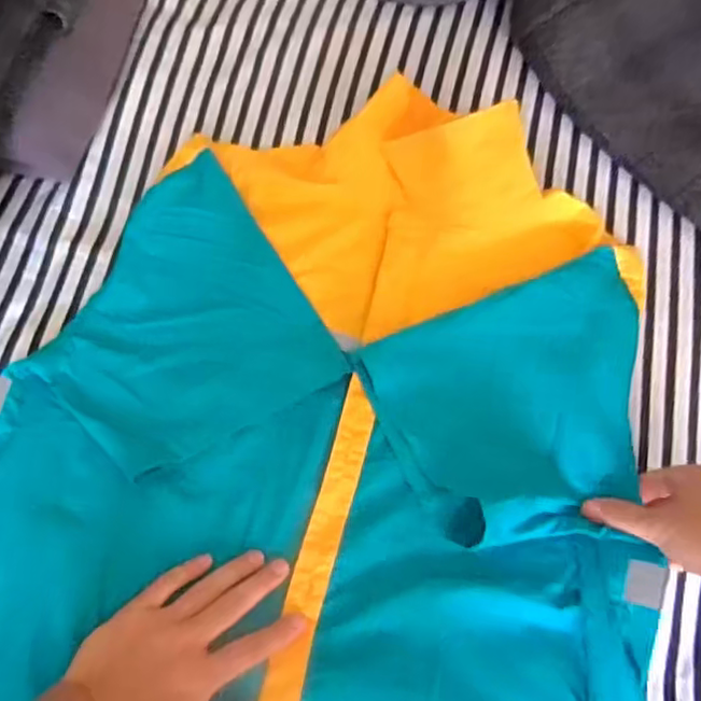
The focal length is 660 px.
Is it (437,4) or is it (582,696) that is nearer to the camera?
(582,696)

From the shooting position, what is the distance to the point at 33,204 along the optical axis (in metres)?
0.585

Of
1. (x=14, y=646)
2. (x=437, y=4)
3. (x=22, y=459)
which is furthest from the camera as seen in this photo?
(x=437, y=4)

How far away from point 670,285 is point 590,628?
12.31 inches

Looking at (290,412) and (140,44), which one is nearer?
(290,412)

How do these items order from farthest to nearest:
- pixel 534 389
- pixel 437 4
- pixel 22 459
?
1. pixel 437 4
2. pixel 534 389
3. pixel 22 459

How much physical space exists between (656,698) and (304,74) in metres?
0.614

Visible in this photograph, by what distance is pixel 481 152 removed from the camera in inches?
24.49

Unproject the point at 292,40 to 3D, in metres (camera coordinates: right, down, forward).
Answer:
(-0.065, -0.302, 0.689)

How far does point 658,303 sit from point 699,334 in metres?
0.042

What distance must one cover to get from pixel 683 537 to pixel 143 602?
37.1 centimetres

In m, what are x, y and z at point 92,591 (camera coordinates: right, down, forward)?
(-0.194, 0.182, 0.453)

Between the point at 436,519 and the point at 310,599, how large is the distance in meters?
0.114

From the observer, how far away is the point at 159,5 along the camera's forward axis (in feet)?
2.252

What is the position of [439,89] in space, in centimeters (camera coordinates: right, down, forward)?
(7.8, -24.7, 69.6)

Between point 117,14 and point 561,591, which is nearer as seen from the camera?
point 561,591

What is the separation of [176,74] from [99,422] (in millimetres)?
368

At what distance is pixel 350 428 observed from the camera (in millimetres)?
537

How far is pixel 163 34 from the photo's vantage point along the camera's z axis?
0.675 metres

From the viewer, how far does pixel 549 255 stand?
0.629 meters

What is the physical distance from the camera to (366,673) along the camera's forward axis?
1.540 ft

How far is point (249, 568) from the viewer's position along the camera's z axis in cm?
48.2

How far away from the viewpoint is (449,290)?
25.02 inches
